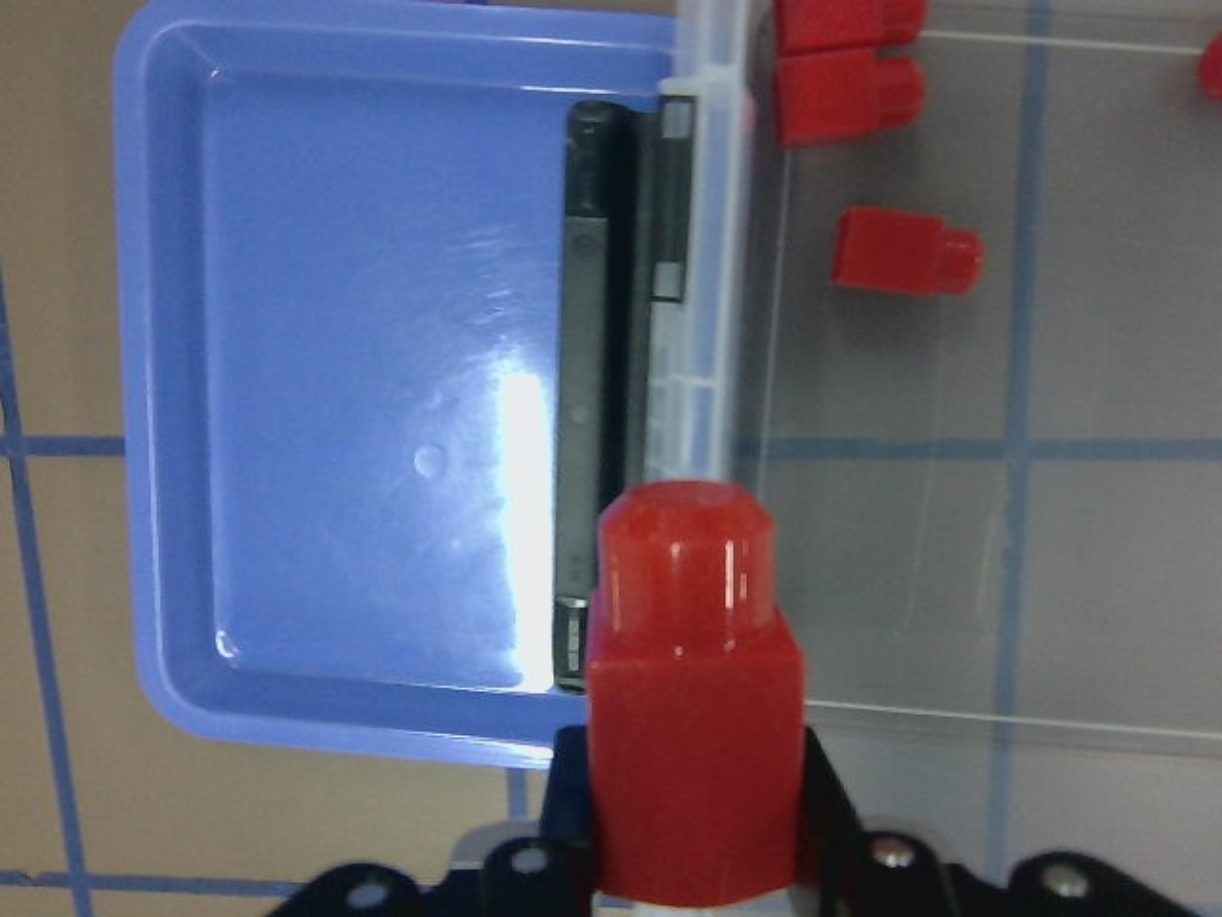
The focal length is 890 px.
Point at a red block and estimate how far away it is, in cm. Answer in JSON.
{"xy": [694, 677], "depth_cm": 12.4}
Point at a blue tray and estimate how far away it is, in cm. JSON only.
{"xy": [340, 170], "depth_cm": 39.1}
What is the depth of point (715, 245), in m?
0.23
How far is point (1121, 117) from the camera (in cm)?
36.7
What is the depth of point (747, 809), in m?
0.13
